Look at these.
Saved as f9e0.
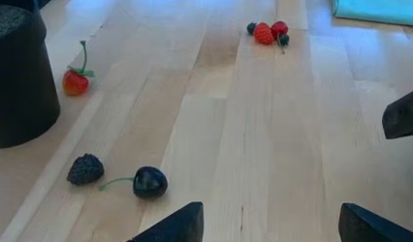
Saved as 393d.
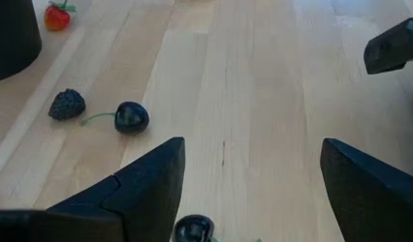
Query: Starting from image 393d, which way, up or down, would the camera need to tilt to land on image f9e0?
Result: up
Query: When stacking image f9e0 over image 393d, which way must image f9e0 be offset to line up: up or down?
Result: up
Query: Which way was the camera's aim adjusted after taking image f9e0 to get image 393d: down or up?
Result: down
